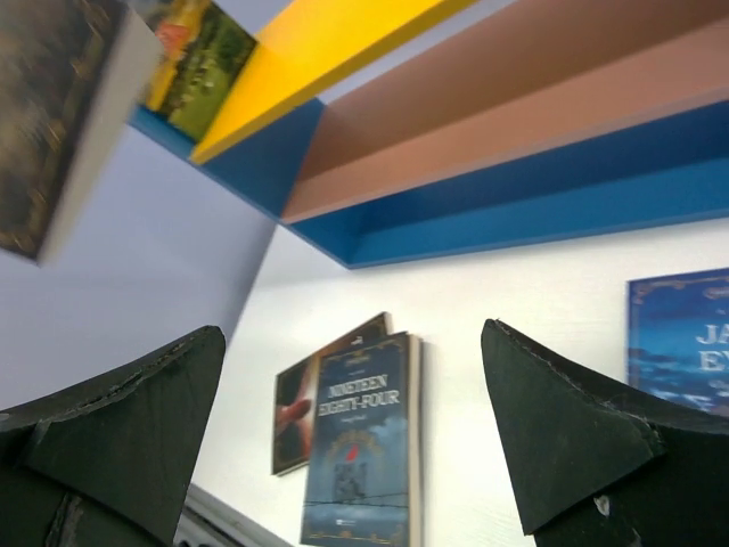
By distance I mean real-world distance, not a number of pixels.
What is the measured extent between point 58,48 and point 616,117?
0.33 m

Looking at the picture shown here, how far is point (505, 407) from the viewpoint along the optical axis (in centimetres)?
12.6

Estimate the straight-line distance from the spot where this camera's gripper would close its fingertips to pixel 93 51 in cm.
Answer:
19.6

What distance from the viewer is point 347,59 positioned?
31.9cm

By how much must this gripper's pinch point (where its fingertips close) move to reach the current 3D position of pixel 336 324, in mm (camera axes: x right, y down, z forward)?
(-36, 46, 469)

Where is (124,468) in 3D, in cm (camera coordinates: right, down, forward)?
(-4.9, 3.9, 9.0)

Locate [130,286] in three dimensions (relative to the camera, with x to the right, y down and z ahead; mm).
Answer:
(-385, 17, 729)

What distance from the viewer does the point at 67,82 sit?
22.0cm

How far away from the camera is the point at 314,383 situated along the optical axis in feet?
1.89

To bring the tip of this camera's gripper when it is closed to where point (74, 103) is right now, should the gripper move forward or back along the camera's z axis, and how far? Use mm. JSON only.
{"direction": "forward", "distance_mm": 75}

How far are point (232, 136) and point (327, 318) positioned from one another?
292mm

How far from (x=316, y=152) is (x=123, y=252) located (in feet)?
1.24

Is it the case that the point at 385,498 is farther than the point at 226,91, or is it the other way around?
the point at 226,91

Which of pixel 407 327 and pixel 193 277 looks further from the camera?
pixel 193 277

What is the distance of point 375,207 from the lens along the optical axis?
0.67 metres

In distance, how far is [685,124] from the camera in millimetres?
402

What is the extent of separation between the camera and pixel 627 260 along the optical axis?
386 millimetres

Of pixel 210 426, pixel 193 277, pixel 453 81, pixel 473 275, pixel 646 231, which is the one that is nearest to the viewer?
pixel 646 231

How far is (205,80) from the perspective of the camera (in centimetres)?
48.6

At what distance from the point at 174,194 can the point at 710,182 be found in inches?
29.68

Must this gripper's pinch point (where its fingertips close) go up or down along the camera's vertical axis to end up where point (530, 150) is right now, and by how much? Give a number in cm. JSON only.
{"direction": "up", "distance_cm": 11.6}

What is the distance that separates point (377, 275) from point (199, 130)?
279mm

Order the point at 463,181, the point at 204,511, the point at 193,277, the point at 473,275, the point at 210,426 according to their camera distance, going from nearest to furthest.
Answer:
the point at 473,275, the point at 463,181, the point at 204,511, the point at 210,426, the point at 193,277

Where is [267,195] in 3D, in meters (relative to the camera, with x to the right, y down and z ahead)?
(-0.123, -0.100, 0.555)

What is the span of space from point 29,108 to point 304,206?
0.33 meters

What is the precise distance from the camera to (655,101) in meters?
0.28

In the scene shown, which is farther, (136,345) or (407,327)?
(136,345)
